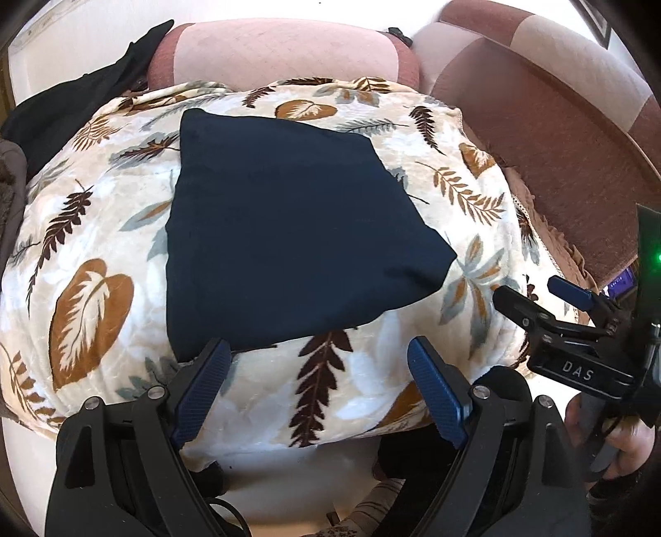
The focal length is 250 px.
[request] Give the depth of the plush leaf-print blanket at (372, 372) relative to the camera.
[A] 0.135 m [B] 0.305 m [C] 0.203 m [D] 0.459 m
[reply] C
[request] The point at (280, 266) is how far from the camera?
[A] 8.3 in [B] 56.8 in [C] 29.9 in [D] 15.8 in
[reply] A
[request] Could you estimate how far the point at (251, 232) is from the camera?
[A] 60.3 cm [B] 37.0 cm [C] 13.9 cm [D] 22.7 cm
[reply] D
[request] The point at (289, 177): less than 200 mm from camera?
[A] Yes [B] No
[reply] B
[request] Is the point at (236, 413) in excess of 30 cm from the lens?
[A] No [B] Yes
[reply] A
